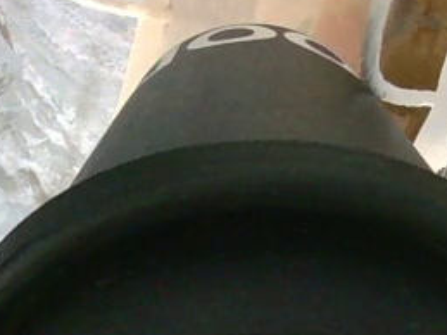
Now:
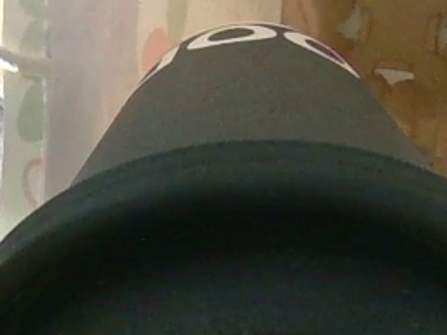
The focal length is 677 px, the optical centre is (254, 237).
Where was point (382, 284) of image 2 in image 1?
on the gripper
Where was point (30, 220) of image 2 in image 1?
on the gripper
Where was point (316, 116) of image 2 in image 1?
on the gripper
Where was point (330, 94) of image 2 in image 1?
on the gripper
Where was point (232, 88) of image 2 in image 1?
on the gripper
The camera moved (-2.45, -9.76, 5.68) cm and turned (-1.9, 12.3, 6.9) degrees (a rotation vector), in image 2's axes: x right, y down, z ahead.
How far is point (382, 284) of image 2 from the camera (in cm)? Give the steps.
In image 1: it moves with the camera, so can't triangulate
Depth ~ 6.9 cm
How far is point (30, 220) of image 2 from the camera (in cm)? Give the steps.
In image 1: it moves with the camera, so can't triangulate
Depth ~ 7.6 cm
